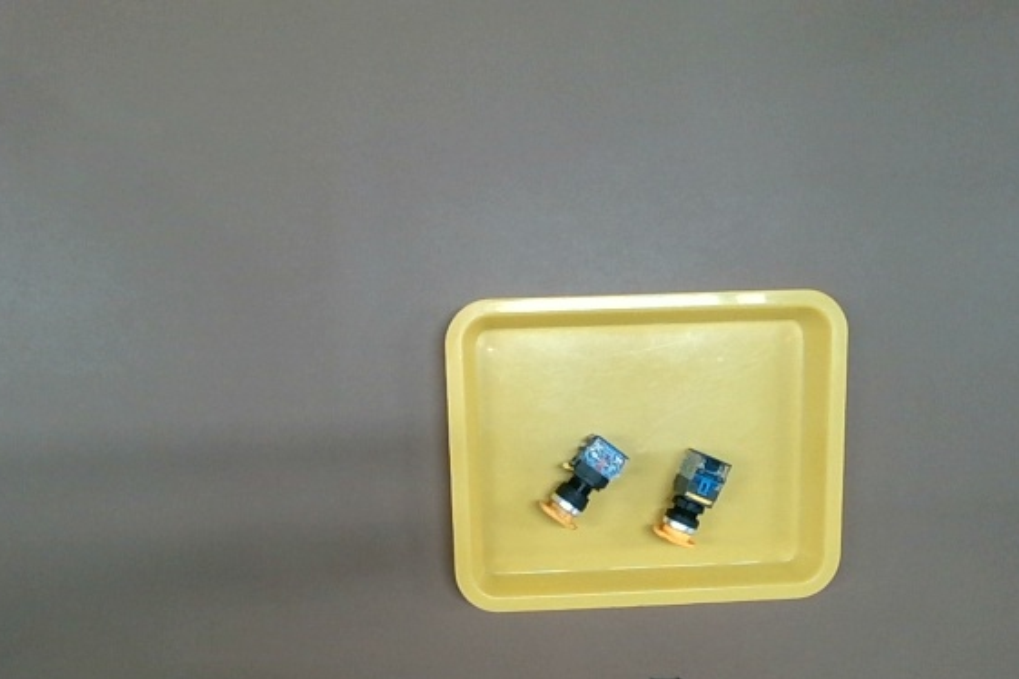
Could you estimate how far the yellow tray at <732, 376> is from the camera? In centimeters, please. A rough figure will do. 61 centimeters.
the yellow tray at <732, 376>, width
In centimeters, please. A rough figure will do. 33 centimeters.
